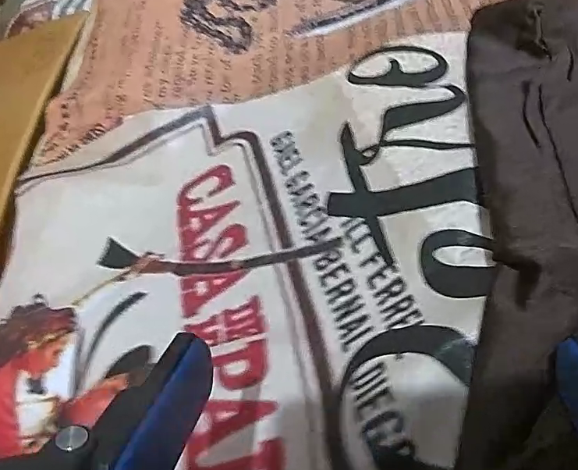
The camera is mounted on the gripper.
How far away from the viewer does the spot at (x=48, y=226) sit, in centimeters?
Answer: That's 27.5 centimeters.
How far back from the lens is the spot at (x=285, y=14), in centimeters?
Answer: It's about 31.7 centimeters away.
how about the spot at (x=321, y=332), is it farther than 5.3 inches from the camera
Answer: Yes
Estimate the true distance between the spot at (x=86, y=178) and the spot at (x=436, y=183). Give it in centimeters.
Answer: That's roughly 21.9 centimeters.
